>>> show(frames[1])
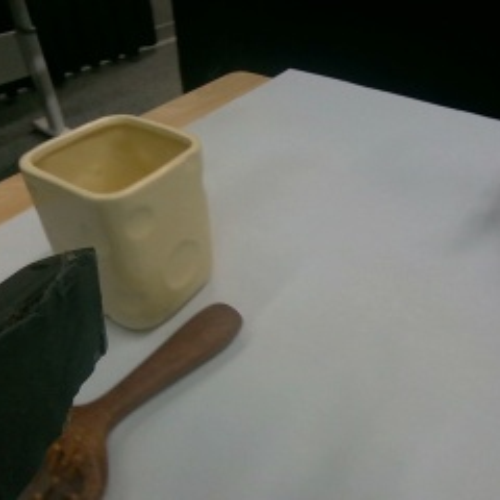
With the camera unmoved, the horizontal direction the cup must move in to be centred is right.
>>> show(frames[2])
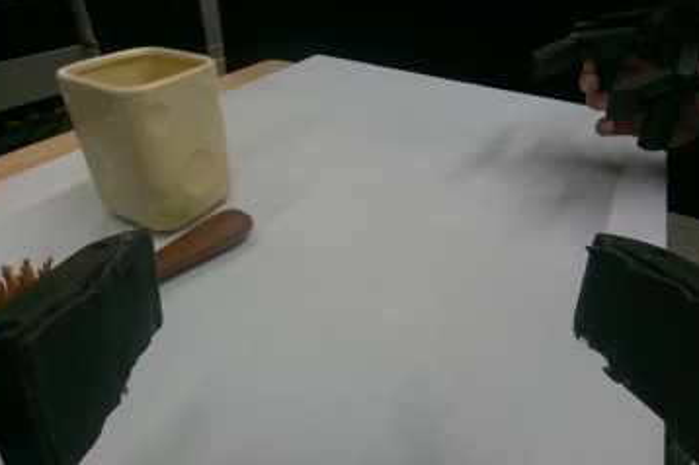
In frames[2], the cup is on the left.
